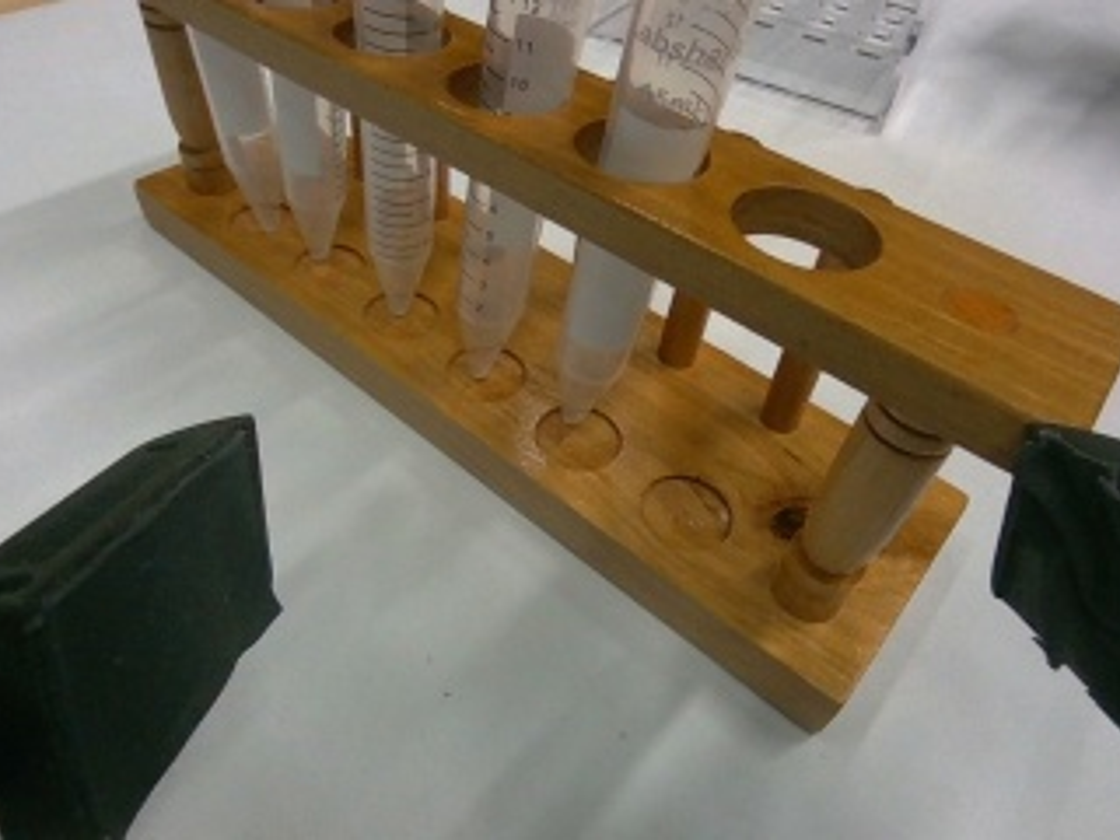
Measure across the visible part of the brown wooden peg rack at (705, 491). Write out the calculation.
Real span ~ 22.8 cm
Opposite edges: (183, 157), (958, 515)
Span in pixels = sqrt((958 - 183)**2 + (515 - 157)**2) = 854 px
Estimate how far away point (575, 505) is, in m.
0.162
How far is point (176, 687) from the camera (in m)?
0.072
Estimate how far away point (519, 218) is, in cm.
15.0
